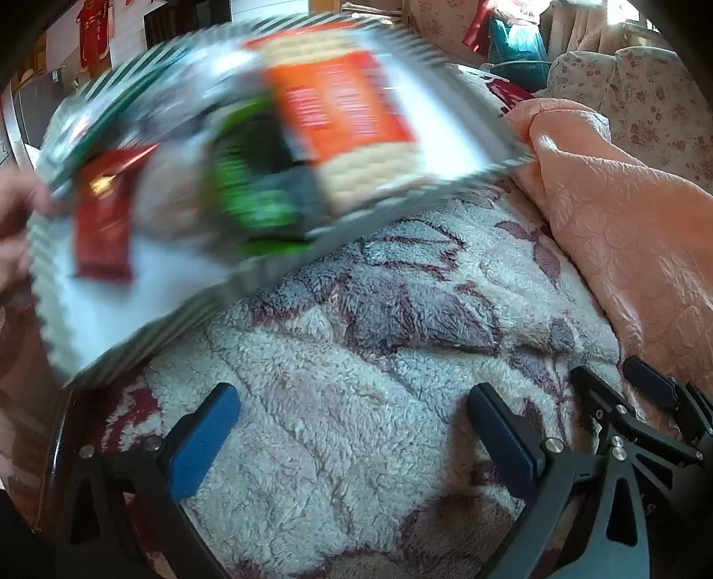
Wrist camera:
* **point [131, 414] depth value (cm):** 9.6
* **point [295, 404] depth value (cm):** 10.2
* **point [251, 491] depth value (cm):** 8.0
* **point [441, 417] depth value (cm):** 9.9
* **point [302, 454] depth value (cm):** 9.0
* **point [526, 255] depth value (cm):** 17.0
